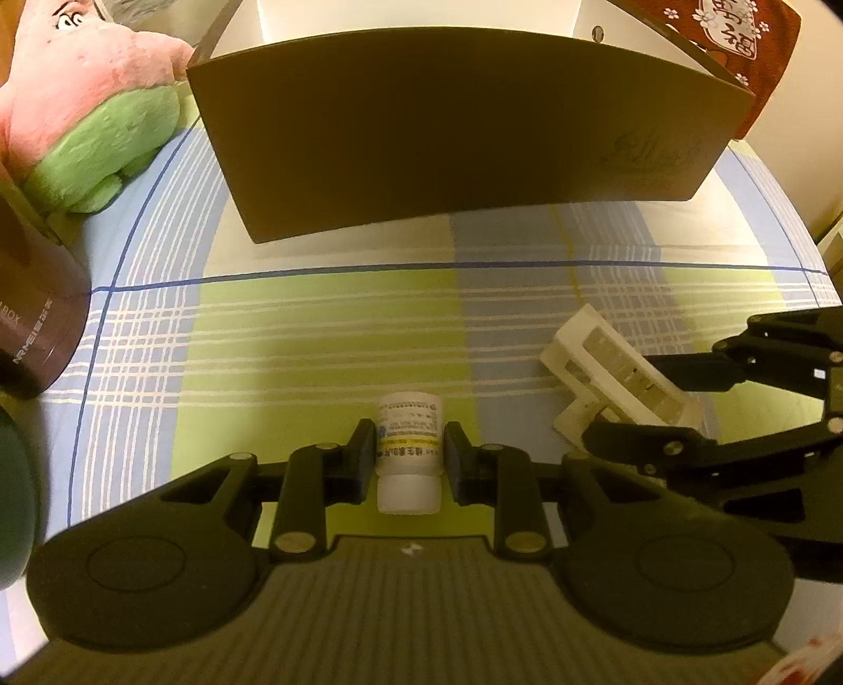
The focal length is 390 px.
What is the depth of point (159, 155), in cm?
25.7
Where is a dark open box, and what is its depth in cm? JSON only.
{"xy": [448, 147], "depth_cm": 18.3}
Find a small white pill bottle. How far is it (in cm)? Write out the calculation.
Pixel: (408, 421)
Endpoints: (409, 391), (409, 515)
Span in the image = 515 - 391 = 124 px
Actual span ~ 4.7 cm
Depth = focal length * actual span / span in the image = 390 * 4.7 / 124 = 14.8 cm
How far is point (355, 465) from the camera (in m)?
0.11
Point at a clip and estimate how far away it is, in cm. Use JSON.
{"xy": [605, 363], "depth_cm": 16.8}
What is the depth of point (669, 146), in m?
0.20
